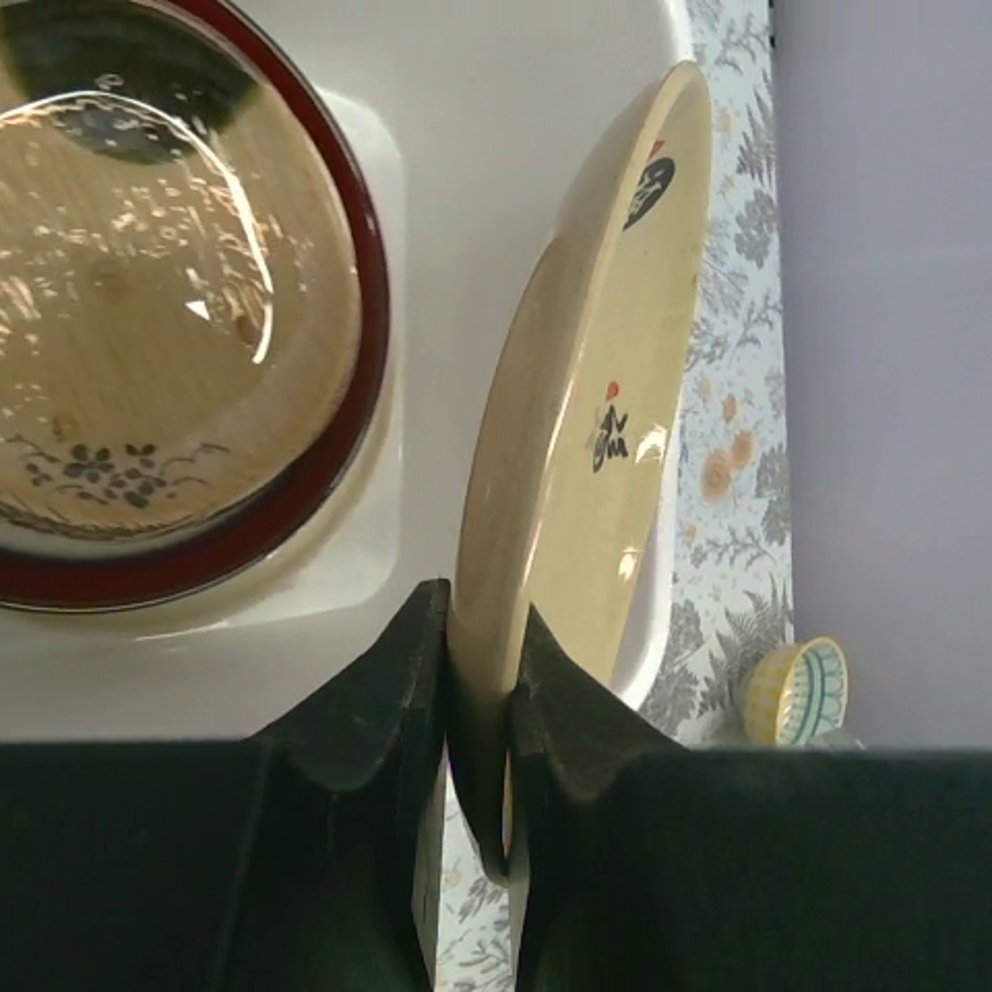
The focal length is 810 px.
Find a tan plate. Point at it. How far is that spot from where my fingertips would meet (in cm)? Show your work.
Where the fingertips would meet: at (472, 601), depth: about 14.9 cm
Tan plate: at (98, 290), depth: about 23.7 cm
Ahead = object depth - fingertip depth = 23.7 - 14.9 = 8.8 cm
Right of the fingertips: about -11.1 cm
Down from the fingertips: about -8.1 cm
Straight-line distance = sqrt(ahead^2 + right^2 + down^2) = sqrt(8.8^2 + (-11.1)^2 + (-8.1)^2) = 16.3 cm
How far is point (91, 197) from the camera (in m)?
0.232
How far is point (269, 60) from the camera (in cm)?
26.6
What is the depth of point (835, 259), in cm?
67.2
